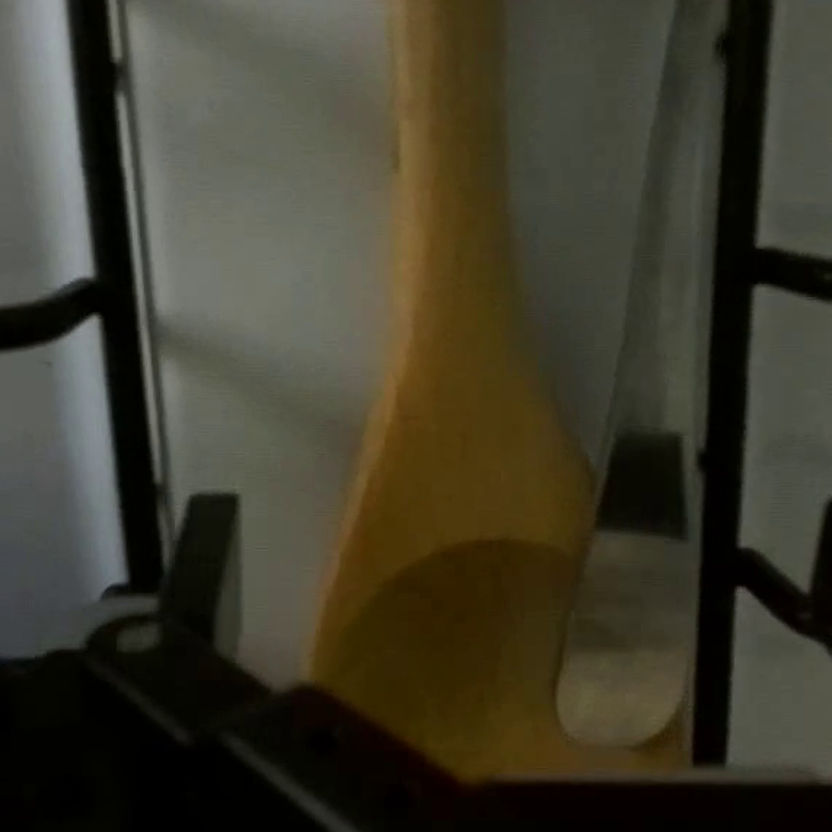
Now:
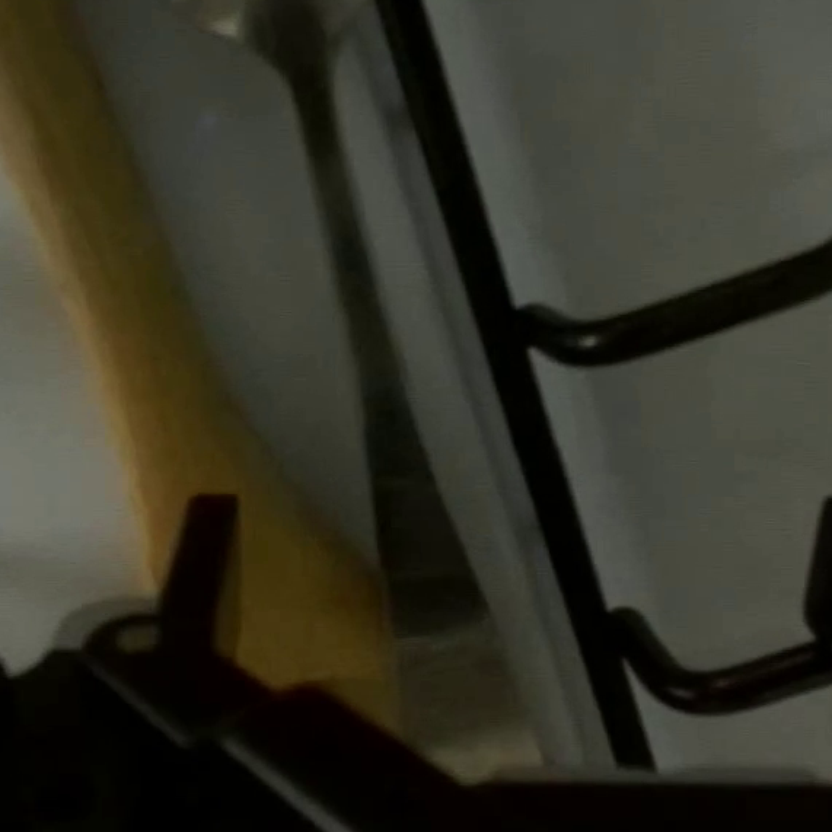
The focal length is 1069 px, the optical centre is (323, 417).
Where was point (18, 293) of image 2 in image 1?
[335, 106]
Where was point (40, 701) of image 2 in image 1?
on the gripper
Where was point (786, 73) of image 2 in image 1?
out of view
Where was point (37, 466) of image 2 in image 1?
[293, 277]
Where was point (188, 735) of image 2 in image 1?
on the gripper
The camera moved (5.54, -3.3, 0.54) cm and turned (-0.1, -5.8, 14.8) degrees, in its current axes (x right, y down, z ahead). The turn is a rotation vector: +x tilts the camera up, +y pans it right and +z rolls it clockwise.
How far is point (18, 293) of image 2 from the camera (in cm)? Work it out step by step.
Same point in image 1: (335, 106)
Lens distortion: small
Corrected for the turn = (335, 106) rotated by (0.1, 5.8, -14.8) degrees = (362, 97)
Disparity in x = 362 − 18 = 344 px
Pixels from centre = 362 − 323 = 39 px
Depth = (focal length × move right − pixels from centre × move ahead) / disparity = (1069 × 5.54 − 39 × 0.54) / 344 = (5922.26 − 21.06) / 344 = 5901.2 / 344 = 17.2 cm
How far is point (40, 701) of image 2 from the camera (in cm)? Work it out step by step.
Same point in image 1: it moves with the camera, so can't triangulate
Estimated depth ≈ 11.2 cm
